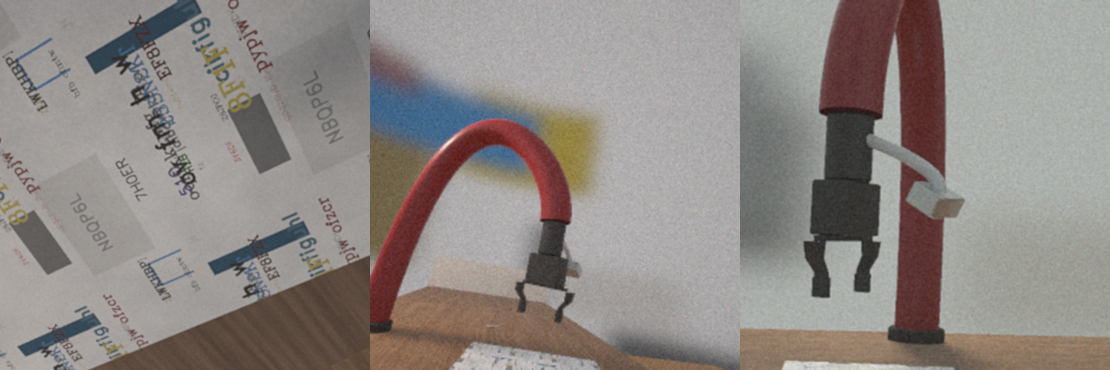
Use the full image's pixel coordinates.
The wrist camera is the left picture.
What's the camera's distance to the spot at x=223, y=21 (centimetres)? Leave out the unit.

18.5

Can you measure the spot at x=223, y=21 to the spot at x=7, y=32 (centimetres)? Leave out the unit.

7.2

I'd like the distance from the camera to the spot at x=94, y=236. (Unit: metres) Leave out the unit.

0.216

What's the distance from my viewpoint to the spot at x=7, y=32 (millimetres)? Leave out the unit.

180

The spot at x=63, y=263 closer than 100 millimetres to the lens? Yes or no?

no

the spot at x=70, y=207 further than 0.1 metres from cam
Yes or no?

yes

